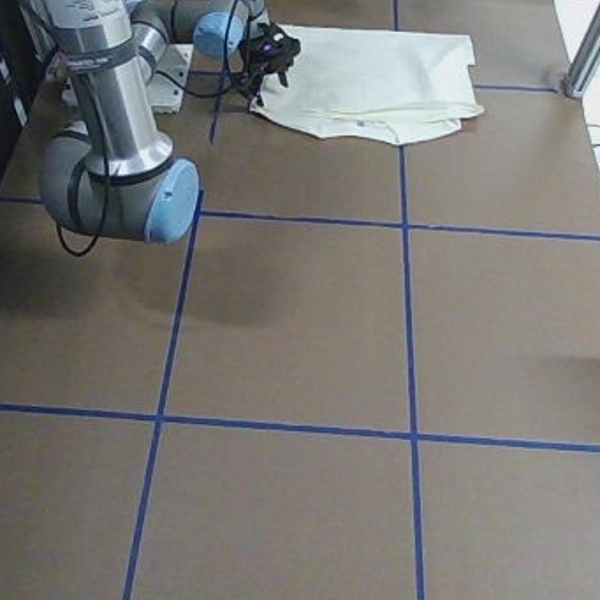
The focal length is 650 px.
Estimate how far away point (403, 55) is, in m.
1.50
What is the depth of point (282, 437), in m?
1.00
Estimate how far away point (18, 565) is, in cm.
90.0
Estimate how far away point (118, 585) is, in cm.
88.9
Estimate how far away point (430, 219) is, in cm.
124.7
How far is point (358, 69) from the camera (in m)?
1.47
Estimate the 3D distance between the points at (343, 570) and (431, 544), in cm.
12.9
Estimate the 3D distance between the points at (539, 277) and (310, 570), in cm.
63.5
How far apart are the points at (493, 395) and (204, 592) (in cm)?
52.3
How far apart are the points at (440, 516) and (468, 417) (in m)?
0.16
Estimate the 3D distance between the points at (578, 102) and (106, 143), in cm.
107.5
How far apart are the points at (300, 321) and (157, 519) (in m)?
0.38
